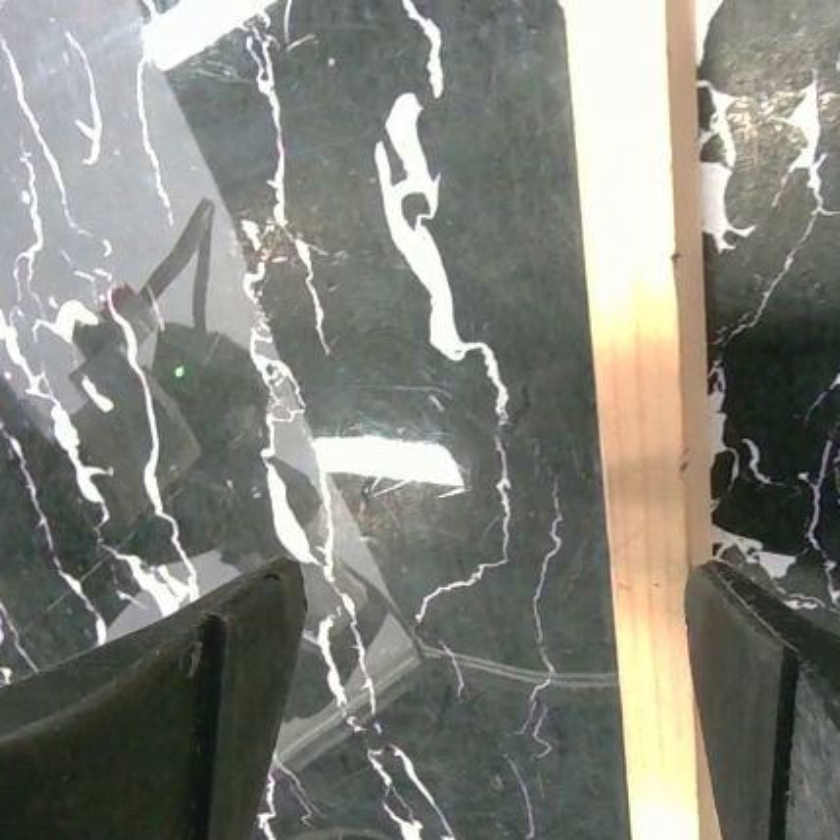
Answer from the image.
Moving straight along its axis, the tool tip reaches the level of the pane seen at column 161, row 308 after 0.083m.
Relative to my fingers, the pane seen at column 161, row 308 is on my left.
